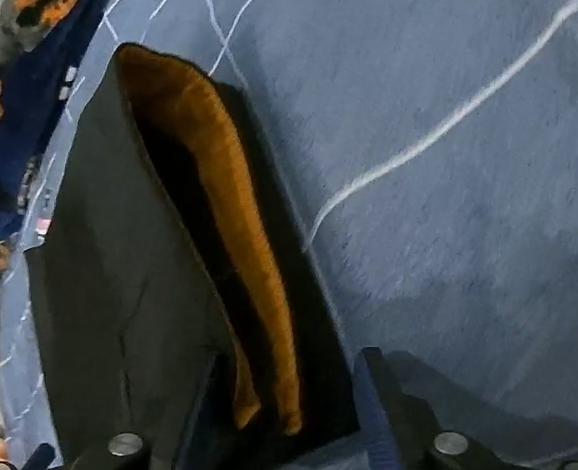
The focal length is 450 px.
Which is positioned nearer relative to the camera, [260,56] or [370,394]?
[370,394]

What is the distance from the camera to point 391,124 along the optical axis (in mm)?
140

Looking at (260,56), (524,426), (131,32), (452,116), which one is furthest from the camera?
(131,32)

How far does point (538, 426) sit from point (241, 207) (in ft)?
0.415

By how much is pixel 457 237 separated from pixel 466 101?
4.1 centimetres

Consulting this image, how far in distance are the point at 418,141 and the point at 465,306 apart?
52 millimetres

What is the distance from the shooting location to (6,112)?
1.629ft

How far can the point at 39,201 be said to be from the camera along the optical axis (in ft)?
1.762

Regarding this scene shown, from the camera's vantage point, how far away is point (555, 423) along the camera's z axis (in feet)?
0.294

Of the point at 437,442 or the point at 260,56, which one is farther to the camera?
the point at 260,56

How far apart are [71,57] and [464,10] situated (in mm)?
499

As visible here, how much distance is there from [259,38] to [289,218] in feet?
0.319

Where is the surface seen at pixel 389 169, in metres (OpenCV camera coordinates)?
(0.032, -0.021, 0.139)

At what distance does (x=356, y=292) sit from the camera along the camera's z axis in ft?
0.466

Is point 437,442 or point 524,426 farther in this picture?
point 524,426

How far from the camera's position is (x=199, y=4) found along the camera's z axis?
263 mm

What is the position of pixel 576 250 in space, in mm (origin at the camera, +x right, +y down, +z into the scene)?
(71, 4, 93)

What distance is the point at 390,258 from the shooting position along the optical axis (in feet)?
0.440

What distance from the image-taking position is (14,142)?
527 mm

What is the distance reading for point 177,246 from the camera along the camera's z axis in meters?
0.147

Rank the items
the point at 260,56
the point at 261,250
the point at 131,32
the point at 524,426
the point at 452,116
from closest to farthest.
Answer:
1. the point at 524,426
2. the point at 452,116
3. the point at 261,250
4. the point at 260,56
5. the point at 131,32

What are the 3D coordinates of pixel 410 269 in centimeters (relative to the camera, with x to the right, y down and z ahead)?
(3.6, 1.0, 12.9)

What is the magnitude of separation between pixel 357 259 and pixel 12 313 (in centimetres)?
71.2
